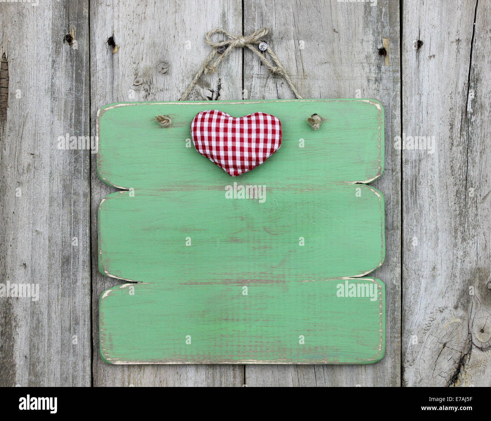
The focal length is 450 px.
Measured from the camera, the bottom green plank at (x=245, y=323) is 43 centimeters away.
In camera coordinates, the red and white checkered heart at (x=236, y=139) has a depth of 41 centimeters.
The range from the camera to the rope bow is 44 centimeters.
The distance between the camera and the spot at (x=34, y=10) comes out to 45 centimeters.
